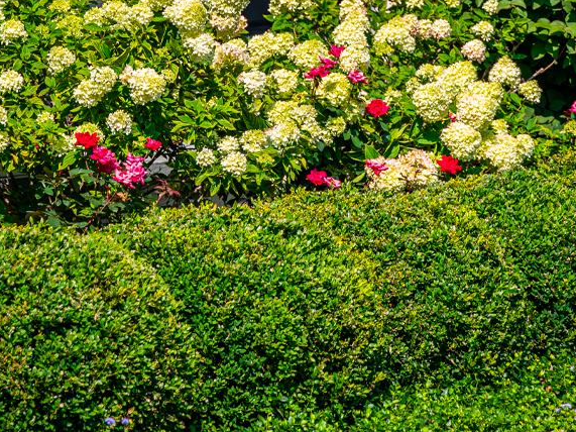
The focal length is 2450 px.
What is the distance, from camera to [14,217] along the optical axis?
415 inches

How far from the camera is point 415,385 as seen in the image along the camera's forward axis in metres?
8.85

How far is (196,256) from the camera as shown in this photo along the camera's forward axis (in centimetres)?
841

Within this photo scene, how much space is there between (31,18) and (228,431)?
9.99ft

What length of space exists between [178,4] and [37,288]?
2894 mm

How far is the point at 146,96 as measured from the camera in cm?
980

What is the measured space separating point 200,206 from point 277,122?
522mm

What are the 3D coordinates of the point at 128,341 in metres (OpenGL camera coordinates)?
(-0.49, -0.39, -7.57)

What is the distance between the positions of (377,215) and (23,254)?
1912mm

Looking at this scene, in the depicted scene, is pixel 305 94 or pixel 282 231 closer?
pixel 282 231

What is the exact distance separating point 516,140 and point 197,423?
3.47 m

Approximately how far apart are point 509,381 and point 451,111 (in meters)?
2.39

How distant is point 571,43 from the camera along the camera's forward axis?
1195cm

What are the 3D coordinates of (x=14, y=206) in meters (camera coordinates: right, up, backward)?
(-1.18, 0.04, -10.59)

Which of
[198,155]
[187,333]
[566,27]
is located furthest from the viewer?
[566,27]

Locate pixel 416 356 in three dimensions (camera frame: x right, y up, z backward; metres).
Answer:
(0.46, -0.50, -8.76)

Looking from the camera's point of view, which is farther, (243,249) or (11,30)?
(11,30)

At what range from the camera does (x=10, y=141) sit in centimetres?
982

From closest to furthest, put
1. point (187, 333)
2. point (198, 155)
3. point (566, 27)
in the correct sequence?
point (187, 333) → point (198, 155) → point (566, 27)

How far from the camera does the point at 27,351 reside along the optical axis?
725 centimetres

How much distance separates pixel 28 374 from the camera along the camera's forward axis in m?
7.22

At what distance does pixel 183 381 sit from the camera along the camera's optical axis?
7.70m

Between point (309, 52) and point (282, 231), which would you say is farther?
point (309, 52)
